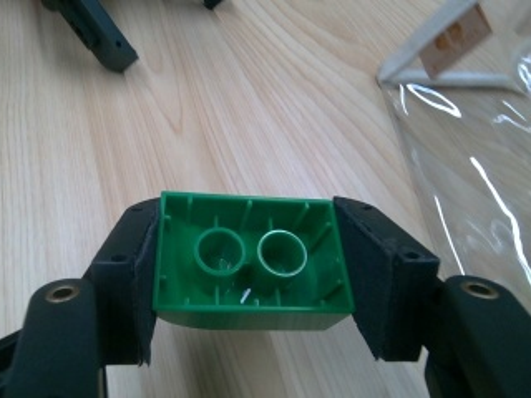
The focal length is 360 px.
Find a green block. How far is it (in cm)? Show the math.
Location: (251, 274)
Edge pixels: (251, 328), (258, 197)
Apparent size = sqrt((258 - 251)^2 + (328 - 197)^2) = 131 px
True size: about 3.2 cm
Depth = focal length * true size / apparent size = 360 * 3.2 / 131 = 8.8 cm
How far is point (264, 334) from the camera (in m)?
0.13
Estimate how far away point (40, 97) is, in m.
0.19
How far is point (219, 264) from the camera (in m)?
0.09
